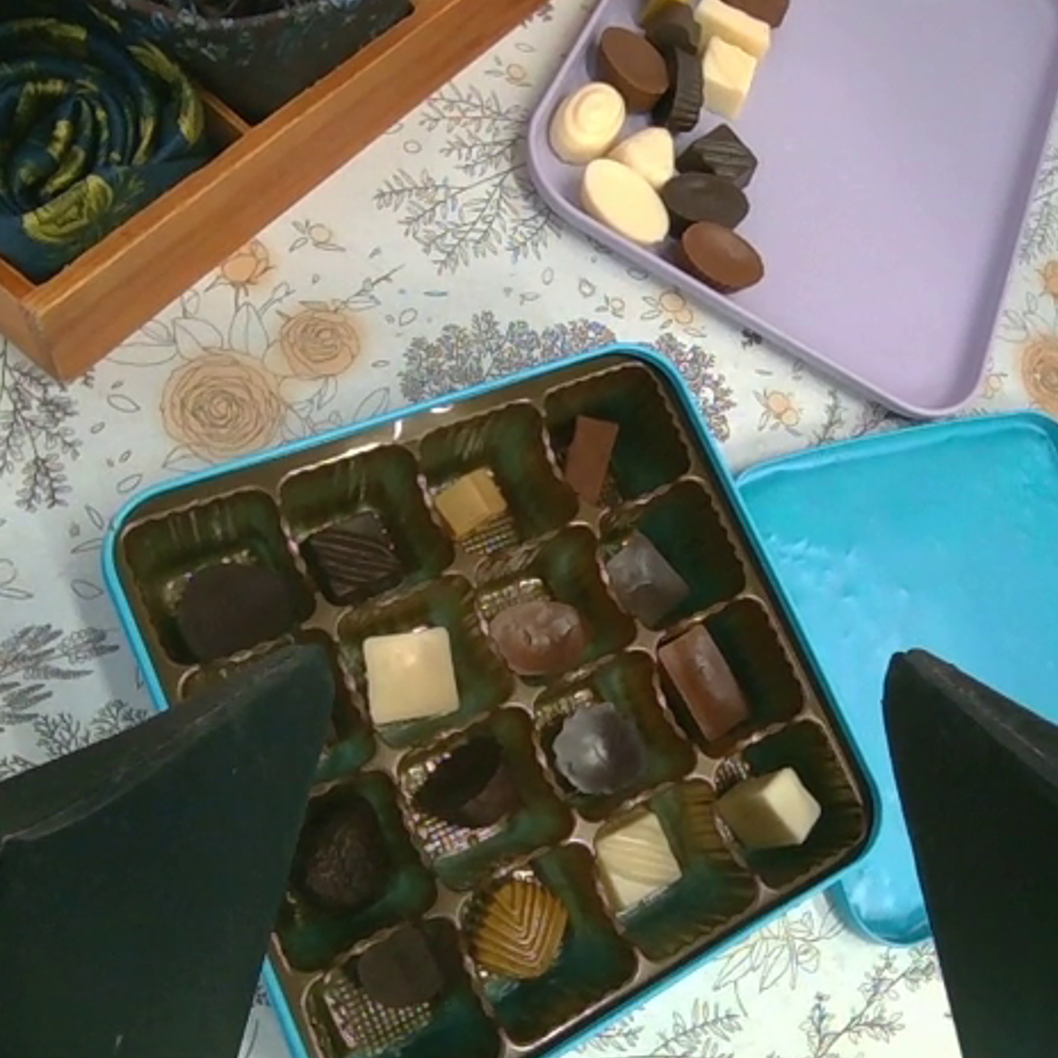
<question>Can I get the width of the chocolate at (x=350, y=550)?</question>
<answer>2.5 centimeters wide.</answer>
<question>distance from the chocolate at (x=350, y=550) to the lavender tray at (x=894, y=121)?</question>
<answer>Around 34.2 centimeters, point to point.</answer>
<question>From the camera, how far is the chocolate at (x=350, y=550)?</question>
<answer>It's roughly 29.5 centimeters from the lens.</answer>
